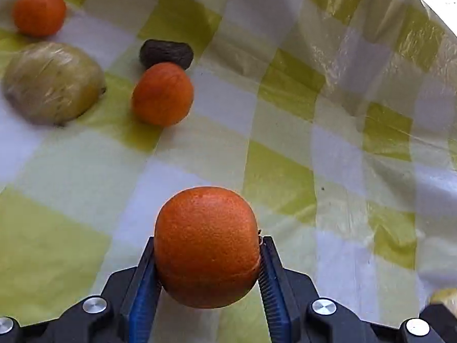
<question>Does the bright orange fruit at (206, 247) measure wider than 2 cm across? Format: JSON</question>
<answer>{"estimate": true}</answer>
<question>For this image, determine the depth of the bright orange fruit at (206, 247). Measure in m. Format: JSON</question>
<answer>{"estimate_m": 0.095}</answer>
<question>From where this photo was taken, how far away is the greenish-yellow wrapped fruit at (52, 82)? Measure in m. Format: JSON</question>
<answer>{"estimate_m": 0.147}</answer>
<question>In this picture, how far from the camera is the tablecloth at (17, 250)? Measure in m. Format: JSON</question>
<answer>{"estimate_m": 0.110}</answer>
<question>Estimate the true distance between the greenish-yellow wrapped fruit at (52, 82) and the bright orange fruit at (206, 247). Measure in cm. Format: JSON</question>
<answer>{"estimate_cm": 12.1}</answer>
